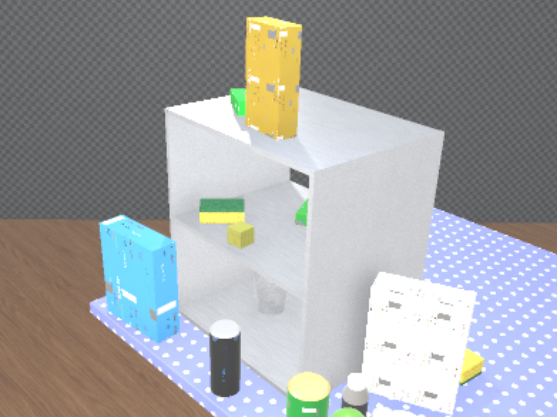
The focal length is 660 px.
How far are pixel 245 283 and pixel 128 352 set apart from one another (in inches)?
52.88

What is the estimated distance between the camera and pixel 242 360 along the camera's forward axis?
123.0 centimetres

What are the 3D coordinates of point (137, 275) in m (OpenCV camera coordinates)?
(-0.269, 0.128, 1.254)

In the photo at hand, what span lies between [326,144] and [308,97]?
279 millimetres

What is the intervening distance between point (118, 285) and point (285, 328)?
1.132ft

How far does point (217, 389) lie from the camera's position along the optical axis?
3.722 ft

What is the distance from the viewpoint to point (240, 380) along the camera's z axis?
3.775 ft

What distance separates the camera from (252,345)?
1.270 m

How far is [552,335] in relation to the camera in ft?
4.424

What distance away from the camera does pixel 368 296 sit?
114.7 centimetres

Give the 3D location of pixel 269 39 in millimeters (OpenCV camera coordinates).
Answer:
(-13, -259, 1017)

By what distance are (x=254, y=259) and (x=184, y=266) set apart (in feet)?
0.867

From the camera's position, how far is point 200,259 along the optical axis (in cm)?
137.8

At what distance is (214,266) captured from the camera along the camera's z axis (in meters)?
1.412
